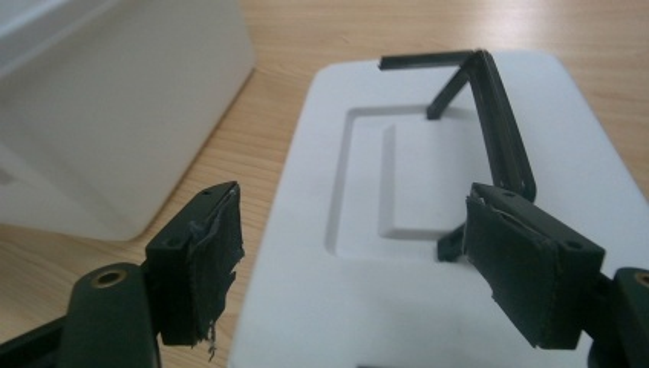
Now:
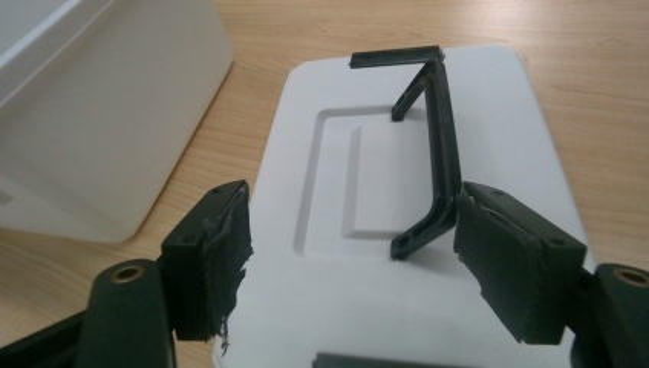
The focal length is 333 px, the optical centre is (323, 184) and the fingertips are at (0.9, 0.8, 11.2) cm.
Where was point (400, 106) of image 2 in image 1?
[436, 105]
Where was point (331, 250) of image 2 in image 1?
[367, 250]
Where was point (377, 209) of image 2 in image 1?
[419, 207]
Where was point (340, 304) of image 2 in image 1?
[379, 308]
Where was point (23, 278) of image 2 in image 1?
[15, 278]
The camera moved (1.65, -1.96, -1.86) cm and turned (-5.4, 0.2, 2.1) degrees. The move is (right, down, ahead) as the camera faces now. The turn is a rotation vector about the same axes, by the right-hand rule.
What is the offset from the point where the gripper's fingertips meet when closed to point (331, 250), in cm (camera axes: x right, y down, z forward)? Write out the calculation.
Match in image 1: (367, 250)
Lens distortion: small
With the camera's turn undone = (367, 250) rotated by (5.4, -0.2, -2.1) degrees = (367, 216)
Disparity in x = 367 - 331 = 36 px
Pixels from centre = 367 - 323 = 44 px
Depth = (focal length · move right - pixels from centre · move ahead) / disparity = (333 · 1.65 - 44 · (-1.86)) / 36 = (549.45 - (-81.84)) / 36 = 631.29 / 36 = 17.5 cm
Right of the camera = (x - centre x) · depth / focal length = (331 - 323) · 17.5 / 333 = 0.4 cm
Down from the camera = (y - centre y) · depth / focal length = (250 - 184) · 17.5 / 333 = 3.5 cm
Offset = (right, down, depth) - fingertips = (0.4, 3.5, 17.5) - (0.9, 0.8, 11.2) = (-0.5, 2.7, 6.3) cm
Between the fingers? no
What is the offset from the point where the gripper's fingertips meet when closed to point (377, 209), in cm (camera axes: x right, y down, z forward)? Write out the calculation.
Match in image 1: (419, 207)
Lens distortion: small
With the camera's turn undone = (419, 207) rotated by (5.4, -0.2, -2.1) degrees = (418, 172)
Disparity in x = 418 - 377 = 41 px
Pixels from centre = 418 - 323 = 95 px
Depth = (focal length · move right - pixels from centre · move ahead) / disparity = (333 · 1.65 - 95 · (-1.86)) / 41 = (549.45 - (-176.7)) / 41 = 726.15 / 41 = 17.7 cm
Right of the camera = (x - centre x) · depth / focal length = (377 - 323) · 17.7 / 333 = 2.9 cm
Down from the camera = (y - centre y) · depth / focal length = (209 - 184) · 17.7 / 333 = 1.3 cm
Offset = (right, down, depth) - fingertips = (2.9, 1.3, 17.7) - (0.9, 0.8, 11.2) = (2.0, 0.5, 6.5) cm
Between the fingers? no
